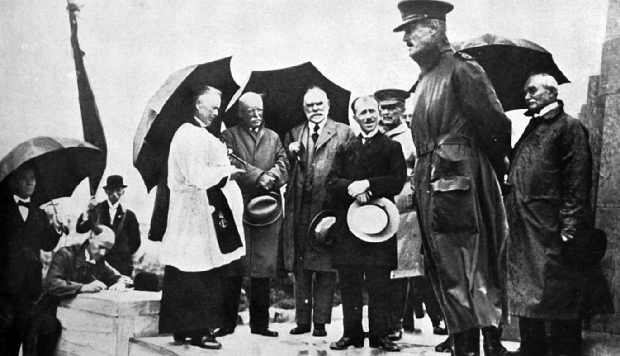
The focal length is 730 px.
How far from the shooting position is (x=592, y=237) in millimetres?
5637

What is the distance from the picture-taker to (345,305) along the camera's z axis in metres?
5.72

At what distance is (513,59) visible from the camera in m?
5.88

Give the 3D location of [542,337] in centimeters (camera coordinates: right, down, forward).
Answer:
(179, 122, 561)

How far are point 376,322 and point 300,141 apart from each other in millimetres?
1572

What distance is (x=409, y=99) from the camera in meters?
5.88

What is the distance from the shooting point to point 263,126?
601cm

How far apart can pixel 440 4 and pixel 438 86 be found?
744 mm

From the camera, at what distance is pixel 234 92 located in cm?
603

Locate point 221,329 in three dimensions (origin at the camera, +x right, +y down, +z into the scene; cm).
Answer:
(-71, 121, 585)

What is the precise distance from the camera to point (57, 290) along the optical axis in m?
6.12

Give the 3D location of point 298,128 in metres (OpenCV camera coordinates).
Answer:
(-0.10, -0.40, 5.98)

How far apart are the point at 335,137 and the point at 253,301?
1.48 meters

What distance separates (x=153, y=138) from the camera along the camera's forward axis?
605cm

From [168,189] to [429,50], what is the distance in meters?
2.40

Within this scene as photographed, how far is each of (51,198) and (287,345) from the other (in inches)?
93.4

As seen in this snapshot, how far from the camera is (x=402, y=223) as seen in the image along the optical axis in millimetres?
5793

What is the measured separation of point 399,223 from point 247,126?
4.82ft
